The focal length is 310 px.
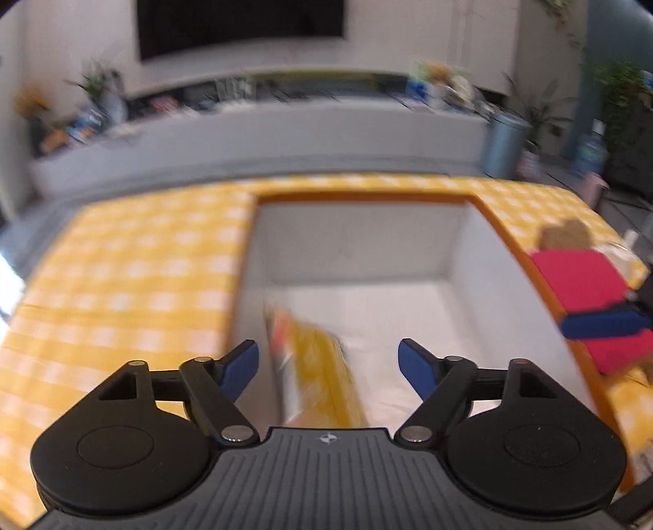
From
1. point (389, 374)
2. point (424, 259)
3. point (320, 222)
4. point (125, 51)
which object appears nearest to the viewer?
point (389, 374)

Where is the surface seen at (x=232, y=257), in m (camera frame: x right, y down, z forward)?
(-0.119, -0.019, 0.369)

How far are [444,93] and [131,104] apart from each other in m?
1.982

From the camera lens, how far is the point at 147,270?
34.9 centimetres

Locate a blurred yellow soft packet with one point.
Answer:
[323,367]

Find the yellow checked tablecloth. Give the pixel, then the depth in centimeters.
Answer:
(121, 278), 33.8 centimeters

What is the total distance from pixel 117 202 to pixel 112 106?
5.320ft

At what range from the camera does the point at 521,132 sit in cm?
134.4

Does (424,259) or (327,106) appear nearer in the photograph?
(424,259)

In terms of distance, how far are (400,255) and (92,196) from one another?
1957 millimetres

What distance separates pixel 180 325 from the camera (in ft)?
0.947

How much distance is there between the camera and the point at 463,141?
161.2 cm

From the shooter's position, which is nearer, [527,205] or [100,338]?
[100,338]

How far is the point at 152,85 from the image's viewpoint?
1405mm

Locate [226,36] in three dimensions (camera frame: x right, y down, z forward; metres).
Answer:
(-0.550, -1.287, 1.222)

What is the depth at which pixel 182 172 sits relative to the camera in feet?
5.090

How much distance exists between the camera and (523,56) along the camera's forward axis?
1.388 m

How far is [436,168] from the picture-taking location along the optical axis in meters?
1.612

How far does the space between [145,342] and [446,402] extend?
300 millimetres
